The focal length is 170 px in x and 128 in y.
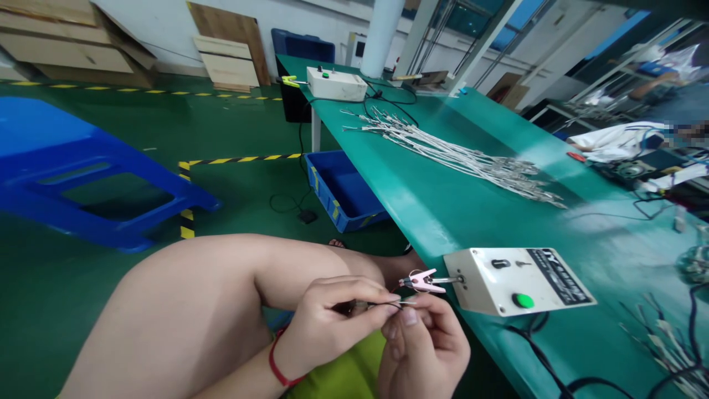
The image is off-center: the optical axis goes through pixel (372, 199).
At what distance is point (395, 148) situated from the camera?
435mm

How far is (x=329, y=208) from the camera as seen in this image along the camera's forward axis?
99.6 cm

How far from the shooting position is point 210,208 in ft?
2.97

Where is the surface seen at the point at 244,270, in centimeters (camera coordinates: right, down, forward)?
(-17.3, 12.8, 23.6)

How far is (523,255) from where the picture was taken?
243 mm

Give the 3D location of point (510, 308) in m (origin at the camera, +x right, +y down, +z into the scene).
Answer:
(0.148, 0.155, 0.187)

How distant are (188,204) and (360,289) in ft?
3.44

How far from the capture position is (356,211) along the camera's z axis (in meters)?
1.07

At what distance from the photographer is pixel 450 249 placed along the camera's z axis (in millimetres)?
281

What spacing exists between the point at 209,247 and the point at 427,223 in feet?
1.08

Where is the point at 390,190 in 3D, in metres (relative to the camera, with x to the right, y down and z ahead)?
(0.036, -0.022, 0.343)

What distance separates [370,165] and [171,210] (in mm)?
953

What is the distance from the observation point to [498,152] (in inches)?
39.46

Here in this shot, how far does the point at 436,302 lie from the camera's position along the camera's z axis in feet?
0.59

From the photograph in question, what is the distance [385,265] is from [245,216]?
91.9 centimetres

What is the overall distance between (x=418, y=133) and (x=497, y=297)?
0.48 m

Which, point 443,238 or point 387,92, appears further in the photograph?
point 387,92

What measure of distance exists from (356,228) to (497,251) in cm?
81.0

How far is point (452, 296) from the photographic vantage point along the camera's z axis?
0.24 meters
